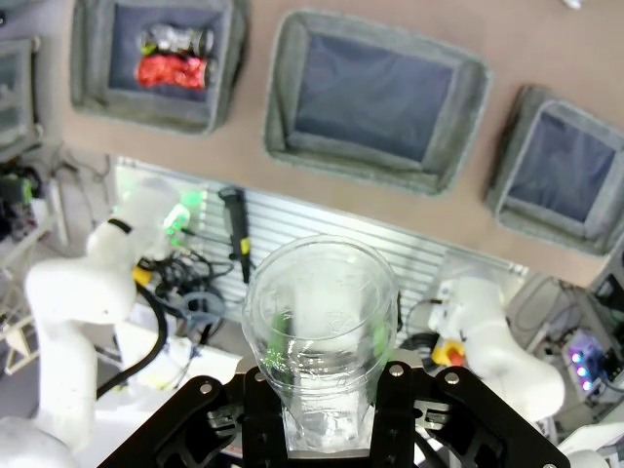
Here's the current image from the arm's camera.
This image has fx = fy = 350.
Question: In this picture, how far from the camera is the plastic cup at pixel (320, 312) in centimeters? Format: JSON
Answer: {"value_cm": 10.8}

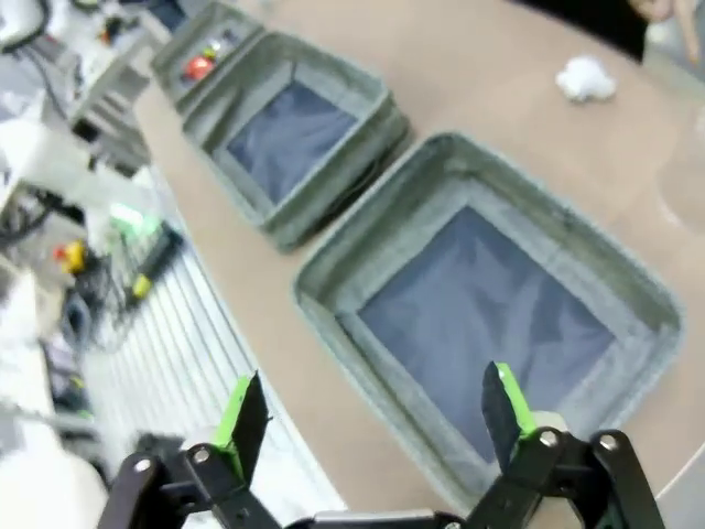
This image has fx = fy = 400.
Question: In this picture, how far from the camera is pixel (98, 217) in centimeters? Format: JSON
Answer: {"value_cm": 79.5}

